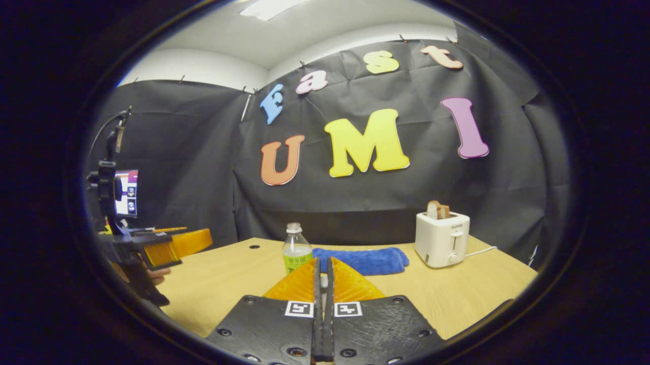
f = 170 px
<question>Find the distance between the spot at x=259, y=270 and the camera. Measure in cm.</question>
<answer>49.2 centimetres</answer>
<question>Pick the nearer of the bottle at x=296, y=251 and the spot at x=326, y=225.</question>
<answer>the bottle at x=296, y=251</answer>
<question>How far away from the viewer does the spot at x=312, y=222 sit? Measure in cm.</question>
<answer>80.1 centimetres</answer>
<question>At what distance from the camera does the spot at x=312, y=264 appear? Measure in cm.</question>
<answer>12.2 centimetres</answer>
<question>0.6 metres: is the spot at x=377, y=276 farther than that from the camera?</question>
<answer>no</answer>
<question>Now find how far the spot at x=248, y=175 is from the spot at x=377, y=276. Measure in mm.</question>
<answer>943 millimetres</answer>
